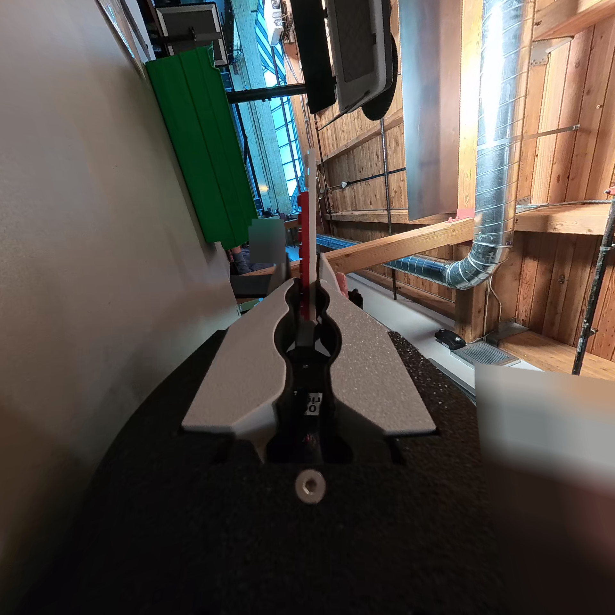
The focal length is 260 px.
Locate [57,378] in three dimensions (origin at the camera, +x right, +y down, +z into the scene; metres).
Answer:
(-0.066, 0.019, 0.068)

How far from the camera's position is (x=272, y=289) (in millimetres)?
180

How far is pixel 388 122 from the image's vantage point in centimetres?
342.8

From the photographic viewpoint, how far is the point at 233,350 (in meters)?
0.087

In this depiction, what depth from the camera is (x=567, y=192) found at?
6.813ft

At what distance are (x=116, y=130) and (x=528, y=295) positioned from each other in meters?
3.391

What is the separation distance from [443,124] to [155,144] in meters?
2.633

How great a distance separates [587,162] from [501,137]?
0.843 meters

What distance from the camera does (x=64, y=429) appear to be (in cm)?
6.6

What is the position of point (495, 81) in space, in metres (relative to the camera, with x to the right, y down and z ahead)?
(1.165, -1.403, 1.602)

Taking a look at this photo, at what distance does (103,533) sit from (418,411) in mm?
71

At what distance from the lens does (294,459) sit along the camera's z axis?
20.7 centimetres

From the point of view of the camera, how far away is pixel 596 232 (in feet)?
5.534

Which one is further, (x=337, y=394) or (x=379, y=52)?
(x=379, y=52)

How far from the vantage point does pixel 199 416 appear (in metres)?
0.066

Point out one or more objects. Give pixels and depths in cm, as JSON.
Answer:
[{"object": "green ridged block", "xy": [199, 150], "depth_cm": 41.9}]

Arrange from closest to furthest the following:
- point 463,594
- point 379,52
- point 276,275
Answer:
point 463,594, point 276,275, point 379,52
